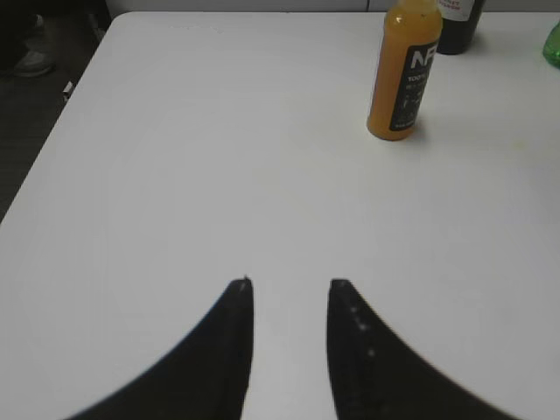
Q1. Is the bottle at (413, 22) on the left or right of the gripper as seen in the photo?
A1. Easy: right.

Q2. gripper cam: up or down to line up with the bottle at (413, 22)?
A2. Go up to aim at the bottle at (413, 22).

Q3. 20 cm forward along the gripper axis — would that still leave it short of the bottle at (413, 22)? Write 1 for yes and 0 for no.
A3. 1

